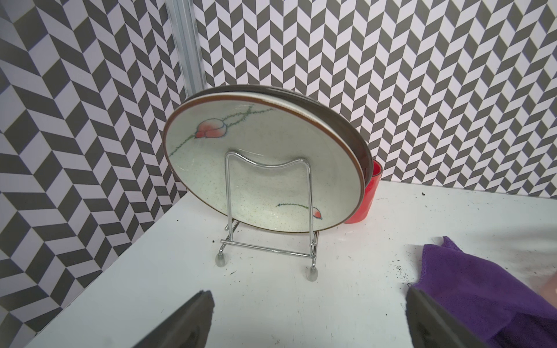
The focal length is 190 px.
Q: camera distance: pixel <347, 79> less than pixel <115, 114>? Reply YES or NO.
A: NO
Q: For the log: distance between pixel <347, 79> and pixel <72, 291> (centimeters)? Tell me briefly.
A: The 3D distance between pixel <347, 79> and pixel <72, 291> comes to 53.1 cm.
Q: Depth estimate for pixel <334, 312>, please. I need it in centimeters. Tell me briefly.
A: Seen from the camera, pixel <334, 312> lies at a depth of 21.8 cm.
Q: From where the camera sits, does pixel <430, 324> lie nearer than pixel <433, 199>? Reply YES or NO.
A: YES
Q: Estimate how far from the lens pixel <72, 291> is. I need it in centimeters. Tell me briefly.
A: Pixel <72, 291> sits 25.1 cm from the camera.
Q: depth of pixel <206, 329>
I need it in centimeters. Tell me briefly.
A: From where the picture was taken, pixel <206, 329> is about 8.6 cm away.
